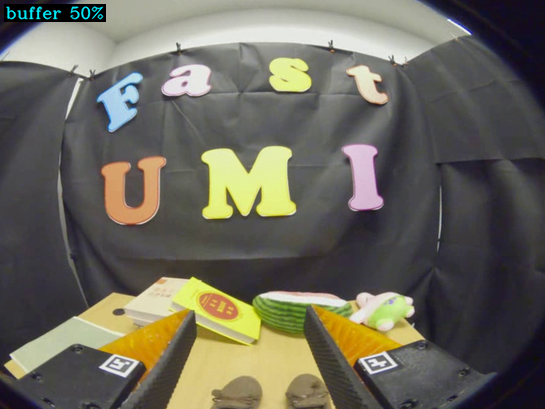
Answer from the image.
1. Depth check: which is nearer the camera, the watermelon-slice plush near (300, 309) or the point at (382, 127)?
the watermelon-slice plush near (300, 309)
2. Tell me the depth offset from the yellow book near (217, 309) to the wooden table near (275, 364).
about -134 millimetres
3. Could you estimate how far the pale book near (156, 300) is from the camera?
about 524 millimetres
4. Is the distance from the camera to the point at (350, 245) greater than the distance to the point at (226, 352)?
yes
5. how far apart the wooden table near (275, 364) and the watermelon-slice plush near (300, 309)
about 181 millimetres
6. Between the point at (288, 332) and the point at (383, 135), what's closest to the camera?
the point at (288, 332)
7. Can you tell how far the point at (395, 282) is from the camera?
about 881 millimetres
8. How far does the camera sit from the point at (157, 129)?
about 799 millimetres
